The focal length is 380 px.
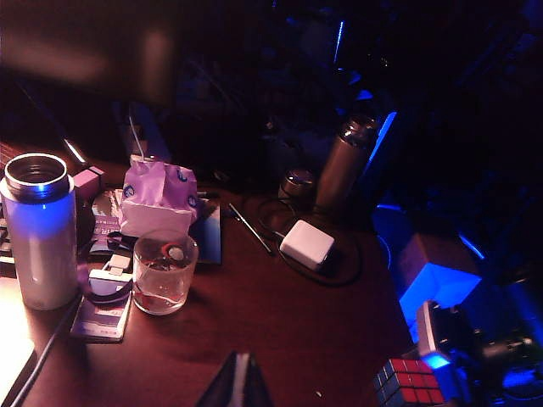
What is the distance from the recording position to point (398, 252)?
831 millimetres

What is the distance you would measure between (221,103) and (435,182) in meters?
1.223

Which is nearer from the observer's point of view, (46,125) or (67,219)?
(67,219)

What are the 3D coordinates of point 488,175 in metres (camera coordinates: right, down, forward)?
(0.964, -0.135, 1.782)

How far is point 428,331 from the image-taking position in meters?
0.417

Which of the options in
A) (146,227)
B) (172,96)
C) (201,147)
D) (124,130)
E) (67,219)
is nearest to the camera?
(67,219)

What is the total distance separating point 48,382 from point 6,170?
23.3cm

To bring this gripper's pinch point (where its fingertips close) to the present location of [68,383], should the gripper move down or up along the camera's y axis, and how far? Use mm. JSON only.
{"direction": "down", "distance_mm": 161}

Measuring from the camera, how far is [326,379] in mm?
519

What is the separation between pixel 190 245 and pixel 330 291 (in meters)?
0.255

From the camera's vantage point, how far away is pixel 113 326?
0.490 meters

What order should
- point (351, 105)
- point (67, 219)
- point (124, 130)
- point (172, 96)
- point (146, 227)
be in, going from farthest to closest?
point (351, 105), point (124, 130), point (172, 96), point (146, 227), point (67, 219)

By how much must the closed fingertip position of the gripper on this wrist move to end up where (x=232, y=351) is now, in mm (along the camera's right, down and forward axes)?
(-50, 154, 407)

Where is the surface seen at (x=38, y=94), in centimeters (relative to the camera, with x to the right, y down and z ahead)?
(-47.4, -21.7, 76.4)

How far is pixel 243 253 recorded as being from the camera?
0.655 meters

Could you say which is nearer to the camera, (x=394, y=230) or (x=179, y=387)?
(x=179, y=387)

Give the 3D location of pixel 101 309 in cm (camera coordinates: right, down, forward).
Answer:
(-22.9, 13.7, 50.1)

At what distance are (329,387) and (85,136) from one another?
0.654 m

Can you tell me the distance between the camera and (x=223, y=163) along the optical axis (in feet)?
2.737

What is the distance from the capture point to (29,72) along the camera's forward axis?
25.28 inches

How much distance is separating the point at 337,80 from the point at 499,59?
1.666 metres

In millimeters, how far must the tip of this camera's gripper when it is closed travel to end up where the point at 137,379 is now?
424

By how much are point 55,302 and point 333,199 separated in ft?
1.617

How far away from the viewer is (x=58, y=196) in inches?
15.69

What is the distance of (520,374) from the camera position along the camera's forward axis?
0.408 meters

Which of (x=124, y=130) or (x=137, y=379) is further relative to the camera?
(x=124, y=130)

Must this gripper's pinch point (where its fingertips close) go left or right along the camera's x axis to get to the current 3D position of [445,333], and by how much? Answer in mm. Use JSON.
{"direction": "right", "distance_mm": 190}
